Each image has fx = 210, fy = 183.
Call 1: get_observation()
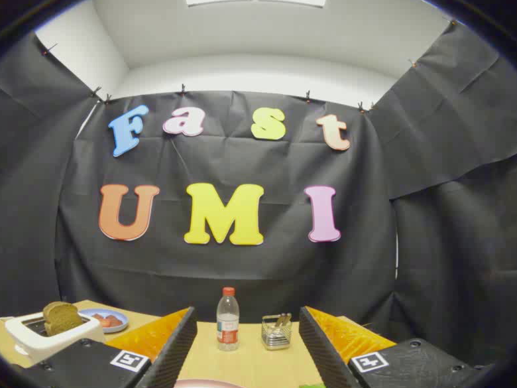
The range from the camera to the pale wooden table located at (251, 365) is 361 millimetres.
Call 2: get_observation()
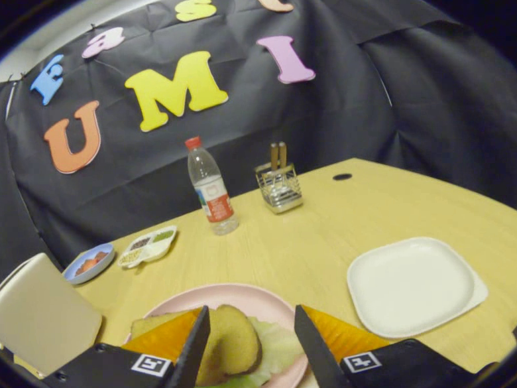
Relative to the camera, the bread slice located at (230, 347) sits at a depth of 127 millimetres.
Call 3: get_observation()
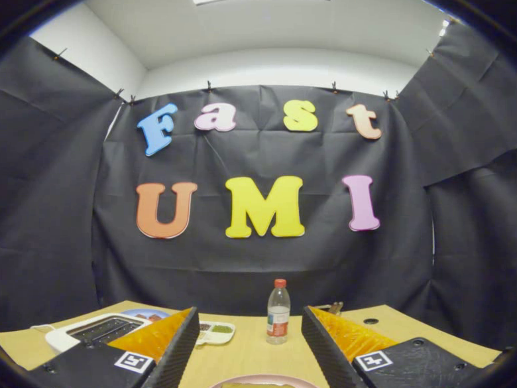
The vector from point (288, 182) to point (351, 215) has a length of 357 millimetres.
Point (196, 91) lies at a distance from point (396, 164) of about 1312 millimetres.
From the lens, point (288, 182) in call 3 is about 1024 millimetres away.
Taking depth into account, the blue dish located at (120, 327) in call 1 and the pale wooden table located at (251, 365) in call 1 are 430 millimetres apart.
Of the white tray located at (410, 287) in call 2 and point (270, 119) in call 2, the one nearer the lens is the white tray located at (410, 287) in call 2.
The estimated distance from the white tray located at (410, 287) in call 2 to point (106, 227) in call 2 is 987 millimetres.
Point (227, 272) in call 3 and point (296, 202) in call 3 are 484 millimetres apart.
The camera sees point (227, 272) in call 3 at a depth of 876 millimetres.
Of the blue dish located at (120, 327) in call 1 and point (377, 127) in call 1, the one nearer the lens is the blue dish located at (120, 327) in call 1.
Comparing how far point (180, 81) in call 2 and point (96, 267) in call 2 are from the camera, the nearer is point (96, 267) in call 2.
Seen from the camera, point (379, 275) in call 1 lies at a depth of 879 millimetres.
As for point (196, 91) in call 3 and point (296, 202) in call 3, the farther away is point (196, 91) in call 3.
